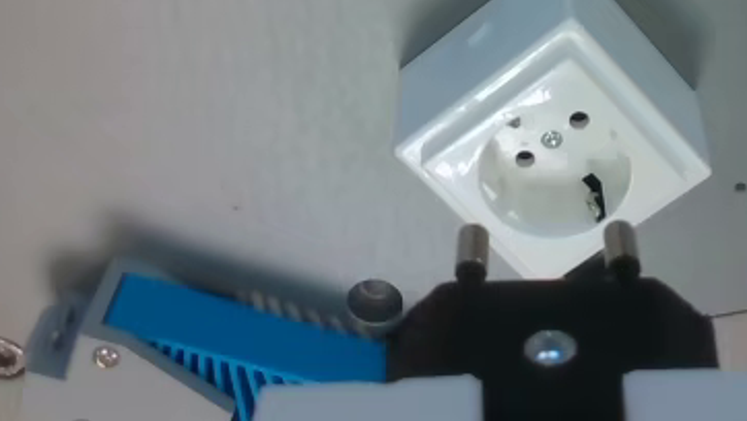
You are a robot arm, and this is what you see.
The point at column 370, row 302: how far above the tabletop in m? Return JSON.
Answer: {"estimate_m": 0.000}
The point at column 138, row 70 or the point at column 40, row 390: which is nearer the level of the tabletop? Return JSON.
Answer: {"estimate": "point at column 138, row 70"}
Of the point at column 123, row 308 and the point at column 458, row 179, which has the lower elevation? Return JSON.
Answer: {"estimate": "point at column 123, row 308"}
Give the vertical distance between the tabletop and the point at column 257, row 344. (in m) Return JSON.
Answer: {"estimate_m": 0.024}
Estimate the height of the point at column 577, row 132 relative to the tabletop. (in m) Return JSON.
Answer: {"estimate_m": 0.034}
